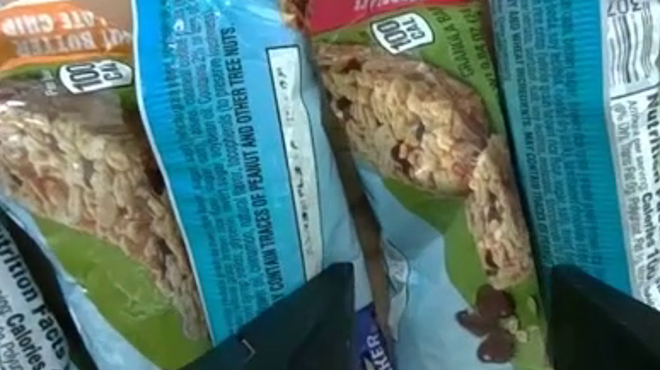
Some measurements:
What's the left/right, up/down, in/out move that gets the jaws onto the red-topped wrapper seen at (423,135)? Reply in plain English. Answer: 0.6 cm to the left, 3.1 cm up and 0.2 cm back, gripper frame.
